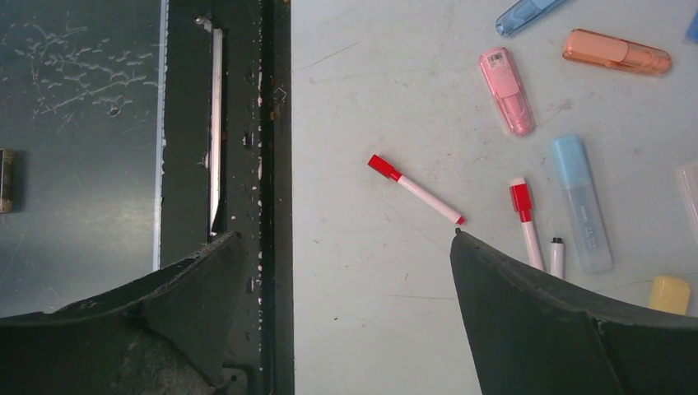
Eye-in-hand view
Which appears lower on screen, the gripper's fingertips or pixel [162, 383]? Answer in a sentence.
Pixel [162, 383] is lower in the picture.
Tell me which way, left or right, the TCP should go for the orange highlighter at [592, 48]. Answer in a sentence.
To line up with the orange highlighter at [592, 48], the gripper must shift right.
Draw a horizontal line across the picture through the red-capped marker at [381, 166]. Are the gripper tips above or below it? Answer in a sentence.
The gripper tips appear below the red-capped marker at [381, 166] in the picture.
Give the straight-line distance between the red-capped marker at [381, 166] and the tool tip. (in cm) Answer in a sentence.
The gap from the gripper tips to the red-capped marker at [381, 166] is around 20.0 cm.
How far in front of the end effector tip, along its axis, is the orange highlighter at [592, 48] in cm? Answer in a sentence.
Moving straight along its axis, the tool tip reaches the level of the orange highlighter at [592, 48] after 21.7 cm.
